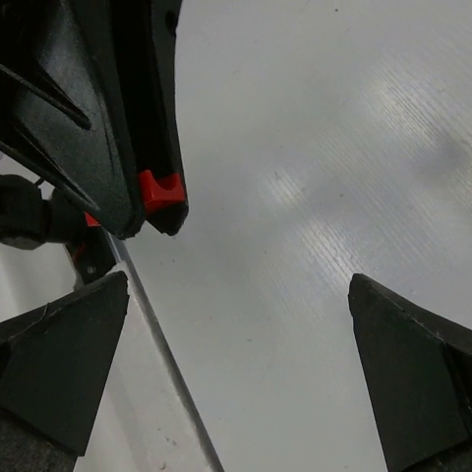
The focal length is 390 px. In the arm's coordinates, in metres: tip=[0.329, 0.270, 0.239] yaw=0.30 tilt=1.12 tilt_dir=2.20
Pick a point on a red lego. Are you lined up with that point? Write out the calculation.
Red lego: at (162, 190)
Where the gripper would land if lowered straight down: (394, 285)
Offset right in the image ≈ -0.003 m
Offset up in the image ≈ 0.029 m
Image right, in the arm's axes = (cos(yaw), sin(yaw)) = (cos(0.30), sin(0.30)) = (0.955, 0.296)
Image up, in the arm's axes = (-sin(yaw), cos(yaw)) = (-0.296, 0.955)
Move = offset right × image right + offset up × image up = -0.003 × (0.955, 0.296) + 0.029 × (-0.296, 0.955) = (-0.011, 0.027) m
New position = tip + move = (0.329, 0.270) + (-0.011, 0.027) = (0.318, 0.297) m
Distance to move = √((-0.011)² + 0.027²) = 0.029 m
Lined up (within 0.02 m)? 0.029 ≥ 0.02, so no
